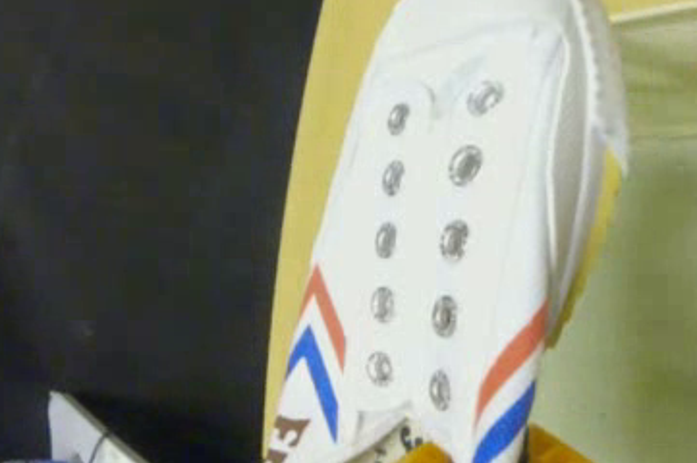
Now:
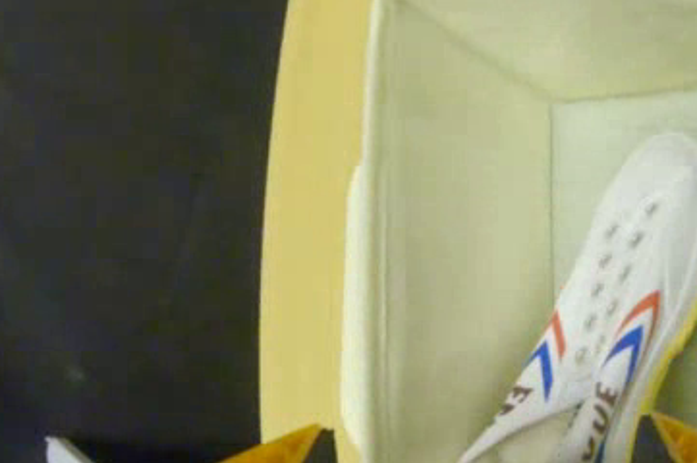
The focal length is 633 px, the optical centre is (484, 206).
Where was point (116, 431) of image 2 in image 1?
[118, 388]
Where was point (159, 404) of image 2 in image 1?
[162, 365]
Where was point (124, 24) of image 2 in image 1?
[163, 12]
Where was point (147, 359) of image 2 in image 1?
[153, 322]
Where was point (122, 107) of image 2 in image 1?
[154, 88]
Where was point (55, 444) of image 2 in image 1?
[58, 399]
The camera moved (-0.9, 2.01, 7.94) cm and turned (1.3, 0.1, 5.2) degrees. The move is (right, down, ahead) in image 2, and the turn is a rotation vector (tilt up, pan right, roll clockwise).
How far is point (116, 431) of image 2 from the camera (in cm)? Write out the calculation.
In image 1: (118, 388)
Lens distortion: too large to triangulate
Estimated depth ≈ 85.1 cm
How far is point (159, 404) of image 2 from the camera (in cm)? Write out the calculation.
In image 1: (162, 365)
Lens distortion: too large to triangulate
Estimated depth ≈ 89.9 cm
